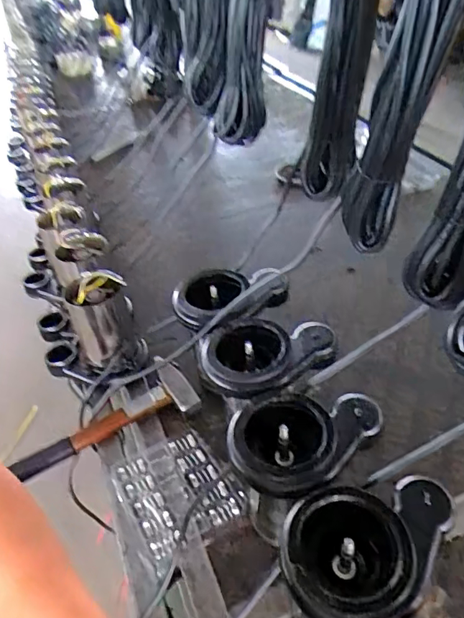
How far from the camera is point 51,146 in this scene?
46.70 inches

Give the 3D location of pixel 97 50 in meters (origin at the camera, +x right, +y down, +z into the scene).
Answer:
(-0.591, -1.137, 2.153)

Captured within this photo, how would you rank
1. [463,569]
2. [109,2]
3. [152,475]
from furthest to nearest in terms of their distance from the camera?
[109,2], [152,475], [463,569]

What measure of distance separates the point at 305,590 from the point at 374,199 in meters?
0.373

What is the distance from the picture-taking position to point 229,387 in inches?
23.31

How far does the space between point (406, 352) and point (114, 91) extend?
65.19 inches

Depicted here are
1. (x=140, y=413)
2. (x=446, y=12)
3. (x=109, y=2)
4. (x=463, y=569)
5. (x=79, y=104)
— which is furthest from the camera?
(x=79, y=104)

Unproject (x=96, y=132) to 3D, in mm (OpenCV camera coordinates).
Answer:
(-451, -586, 1629)

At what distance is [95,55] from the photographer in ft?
6.986

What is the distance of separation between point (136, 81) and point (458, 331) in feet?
5.763

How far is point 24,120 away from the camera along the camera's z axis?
1313 millimetres

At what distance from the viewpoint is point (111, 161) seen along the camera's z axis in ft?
4.447

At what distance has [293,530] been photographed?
45.1 cm

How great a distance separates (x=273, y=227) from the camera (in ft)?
3.828

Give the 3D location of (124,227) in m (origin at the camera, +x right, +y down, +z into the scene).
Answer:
(-0.263, -0.197, 1.194)

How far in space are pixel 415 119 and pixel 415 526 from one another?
14.60 inches

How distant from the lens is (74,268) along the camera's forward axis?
81.3cm

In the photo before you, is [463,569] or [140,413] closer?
[463,569]

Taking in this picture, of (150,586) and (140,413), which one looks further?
(140,413)

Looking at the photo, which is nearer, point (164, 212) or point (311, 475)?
point (311, 475)

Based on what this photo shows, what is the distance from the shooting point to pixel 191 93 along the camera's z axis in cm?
90.5

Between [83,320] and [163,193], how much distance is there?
1.906 ft

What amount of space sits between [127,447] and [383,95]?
1.873 ft
